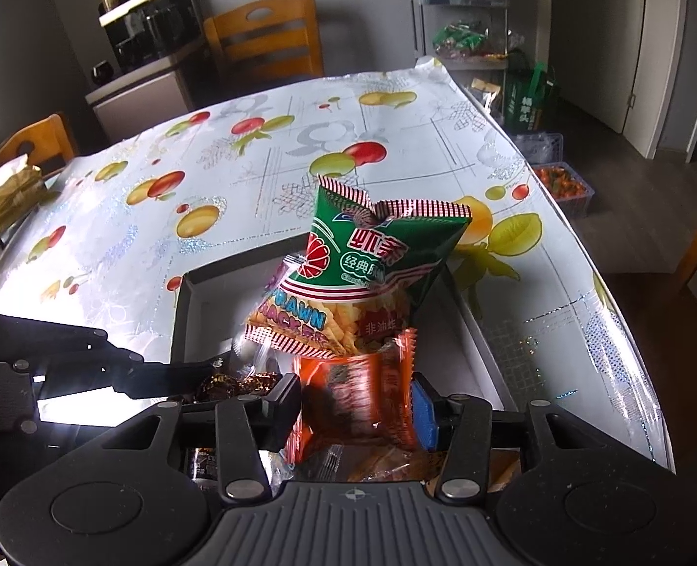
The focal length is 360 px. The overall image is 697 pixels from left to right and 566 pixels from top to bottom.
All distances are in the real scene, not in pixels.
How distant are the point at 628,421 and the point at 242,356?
0.823ft

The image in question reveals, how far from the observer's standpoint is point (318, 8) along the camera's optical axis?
43.33 inches

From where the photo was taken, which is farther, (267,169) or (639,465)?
(267,169)

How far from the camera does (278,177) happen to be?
0.398m

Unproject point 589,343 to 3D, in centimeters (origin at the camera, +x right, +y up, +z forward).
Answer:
(15.3, -3.8, 19.3)

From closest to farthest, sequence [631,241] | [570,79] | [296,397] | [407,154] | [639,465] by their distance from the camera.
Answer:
[639,465] < [296,397] < [407,154] < [631,241] < [570,79]

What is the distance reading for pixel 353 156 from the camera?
1.308 ft

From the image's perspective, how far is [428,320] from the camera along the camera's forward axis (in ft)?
0.781

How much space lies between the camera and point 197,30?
41.80 inches

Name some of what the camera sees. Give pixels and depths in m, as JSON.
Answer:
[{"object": "orange snack pack", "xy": [357, 406], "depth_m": 0.127}, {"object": "green prawn cracker bag", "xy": [372, 281], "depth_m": 0.189}]

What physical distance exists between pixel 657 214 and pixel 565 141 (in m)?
0.665

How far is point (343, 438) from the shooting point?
0.407 feet

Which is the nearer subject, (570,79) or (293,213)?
(293,213)

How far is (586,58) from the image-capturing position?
5.437 feet

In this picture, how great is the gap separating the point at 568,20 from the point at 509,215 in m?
2.497

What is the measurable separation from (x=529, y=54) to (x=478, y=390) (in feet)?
5.216

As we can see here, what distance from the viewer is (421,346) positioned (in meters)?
0.231

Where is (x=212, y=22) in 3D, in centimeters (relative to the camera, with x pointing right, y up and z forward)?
(-50.9, 97.4, 103.5)
